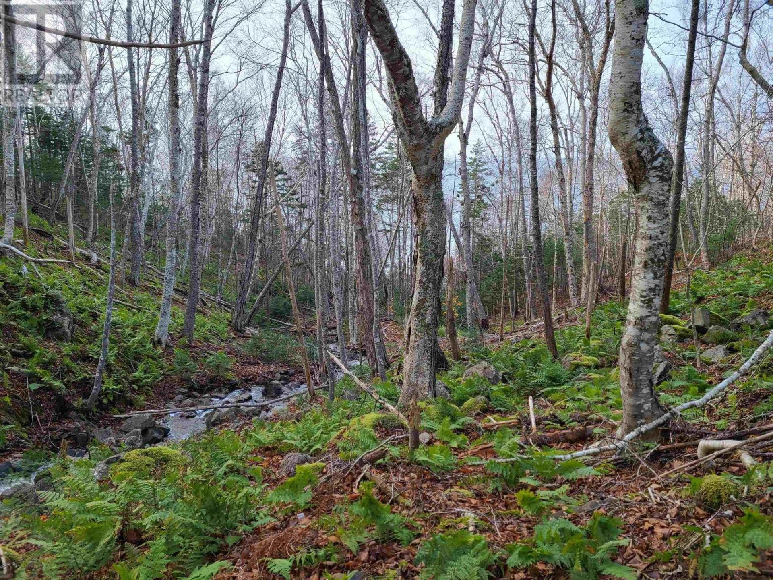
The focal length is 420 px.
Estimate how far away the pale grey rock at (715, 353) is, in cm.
552.3
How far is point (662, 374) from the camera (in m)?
4.828
